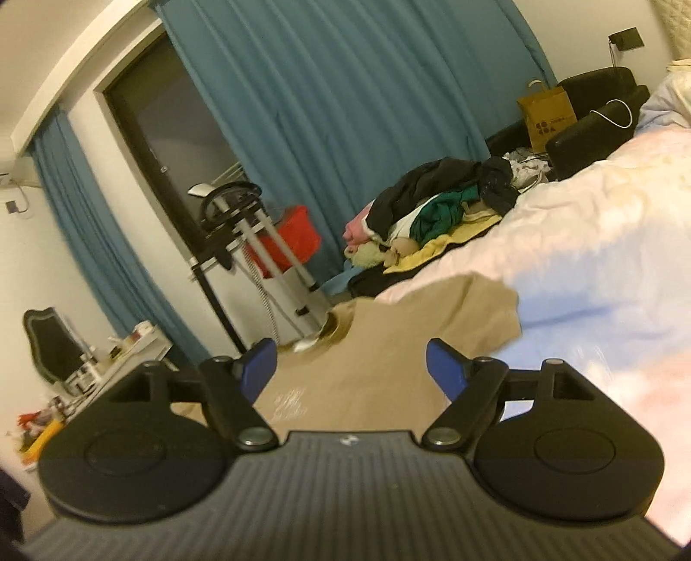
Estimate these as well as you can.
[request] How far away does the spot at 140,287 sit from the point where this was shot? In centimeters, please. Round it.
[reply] 163 centimeters.
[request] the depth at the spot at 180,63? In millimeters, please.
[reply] 1433 millimeters.
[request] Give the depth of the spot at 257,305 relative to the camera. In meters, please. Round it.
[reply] 1.77 meters.
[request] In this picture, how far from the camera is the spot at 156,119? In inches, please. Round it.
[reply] 61 inches.
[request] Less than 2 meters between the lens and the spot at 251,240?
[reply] Yep.
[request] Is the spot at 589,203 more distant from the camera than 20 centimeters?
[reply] Yep.
